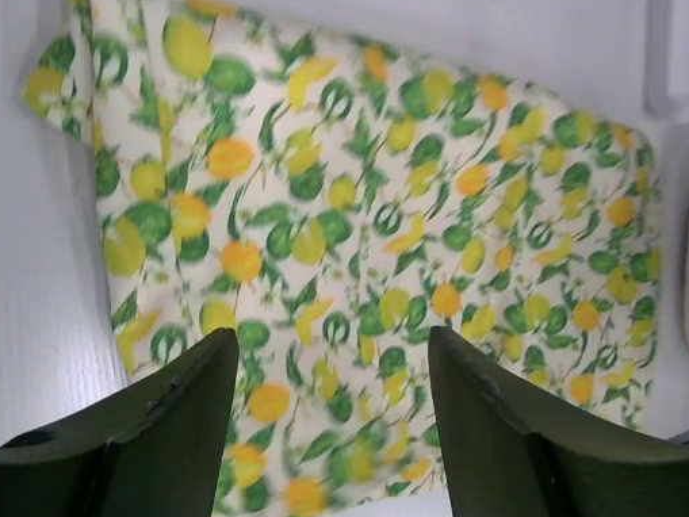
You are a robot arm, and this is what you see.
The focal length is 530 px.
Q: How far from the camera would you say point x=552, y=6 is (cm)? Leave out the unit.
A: 37.6
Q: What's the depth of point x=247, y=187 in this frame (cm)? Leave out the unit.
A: 25.9
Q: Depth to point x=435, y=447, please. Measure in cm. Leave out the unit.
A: 35.3
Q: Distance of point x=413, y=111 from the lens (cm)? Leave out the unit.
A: 28.6
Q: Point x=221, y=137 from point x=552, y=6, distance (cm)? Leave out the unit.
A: 27.5
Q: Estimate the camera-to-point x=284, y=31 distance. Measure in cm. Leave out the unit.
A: 24.5
